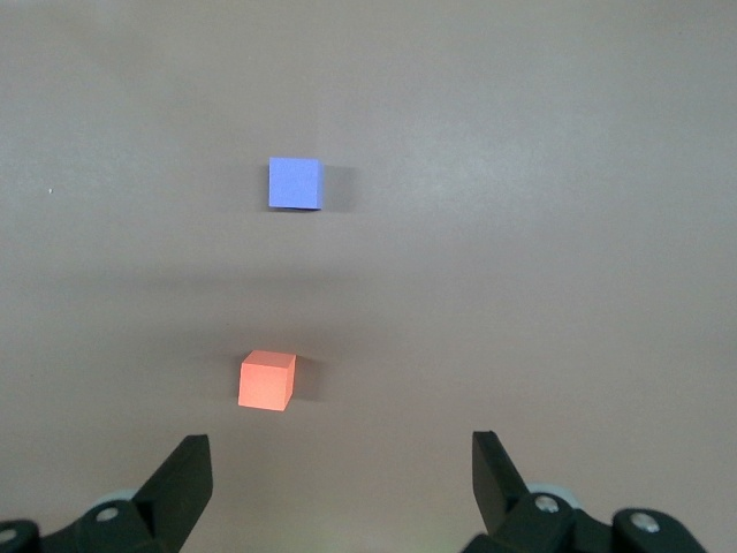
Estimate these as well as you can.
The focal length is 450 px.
1. Does the purple block @ (296,183) measure wider than 3cm across? (yes/no)
yes
2. At what distance from the camera does the purple block @ (296,183) appear?
55cm
3. How much distance lies between the purple block @ (296,183) and the orange block @ (267,381), point to point?
26cm
